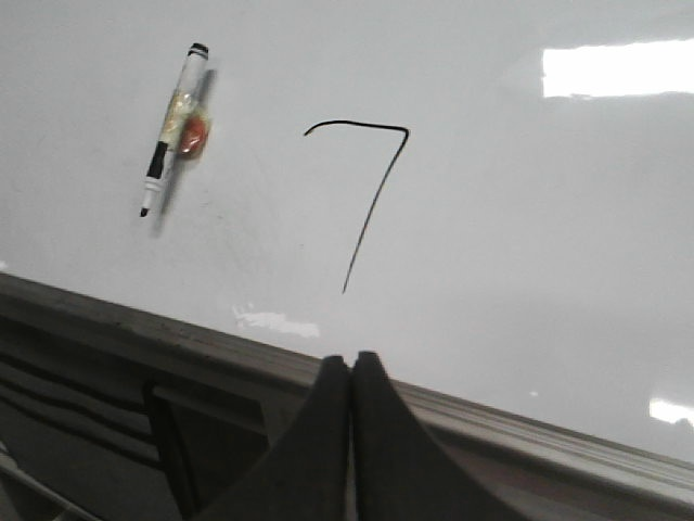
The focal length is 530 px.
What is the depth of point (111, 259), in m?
0.437
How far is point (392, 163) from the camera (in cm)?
34.1
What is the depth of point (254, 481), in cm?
6.9
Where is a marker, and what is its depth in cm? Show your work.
Pixel: (184, 100)
Endpoints: (141, 216), (204, 46)
Size in the image = sqrt((204 - 141)**2 + (216 - 46)**2) = 181 px
Physical size ~ 13.8 cm
Depth = focal length * physical size / size in the image = 530 * 13.8 / 181 = 40.4 cm
